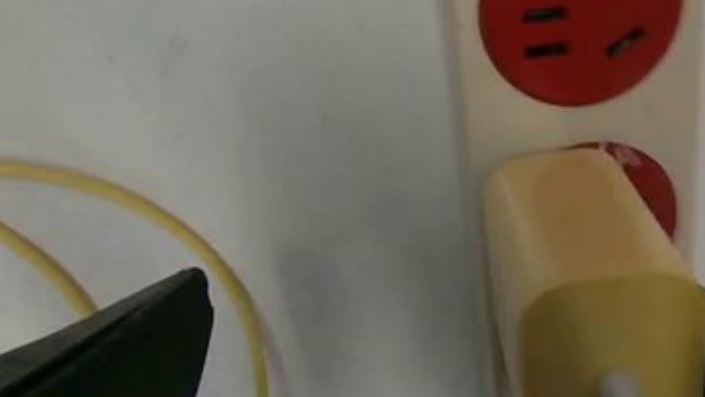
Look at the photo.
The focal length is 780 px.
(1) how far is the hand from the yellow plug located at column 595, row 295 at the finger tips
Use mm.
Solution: 50
